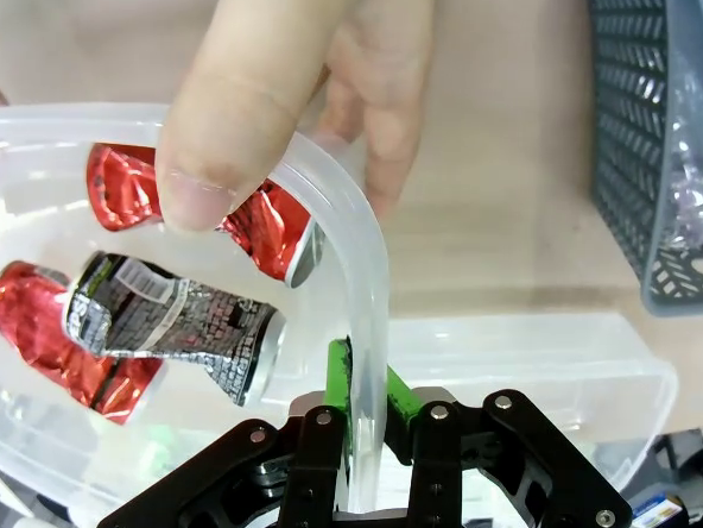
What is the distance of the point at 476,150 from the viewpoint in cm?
30.3

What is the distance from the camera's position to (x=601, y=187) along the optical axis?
0.283 metres

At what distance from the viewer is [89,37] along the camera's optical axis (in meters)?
0.285

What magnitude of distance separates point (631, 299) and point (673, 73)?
10.05 inches

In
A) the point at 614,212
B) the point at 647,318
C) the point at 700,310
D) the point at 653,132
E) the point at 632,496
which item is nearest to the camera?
the point at 653,132

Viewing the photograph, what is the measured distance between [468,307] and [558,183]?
0.439 ft

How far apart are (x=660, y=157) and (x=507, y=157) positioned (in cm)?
13.5

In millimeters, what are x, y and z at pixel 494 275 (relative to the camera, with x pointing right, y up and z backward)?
(121, -9, -353)

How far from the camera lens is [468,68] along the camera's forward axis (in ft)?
0.899

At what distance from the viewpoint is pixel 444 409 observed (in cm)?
10.6

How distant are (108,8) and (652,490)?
1978 millimetres

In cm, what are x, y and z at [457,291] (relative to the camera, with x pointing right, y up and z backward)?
(9.2, -2.4, -36.6)

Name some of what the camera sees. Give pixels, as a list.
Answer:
- black-and-silver crushed can (170, 320)

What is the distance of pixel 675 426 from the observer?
0.423 m

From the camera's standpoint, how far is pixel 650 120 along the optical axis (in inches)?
7.21

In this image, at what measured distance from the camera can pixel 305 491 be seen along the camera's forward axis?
8.2cm

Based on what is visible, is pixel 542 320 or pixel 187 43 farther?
pixel 542 320

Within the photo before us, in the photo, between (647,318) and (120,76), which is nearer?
(120,76)
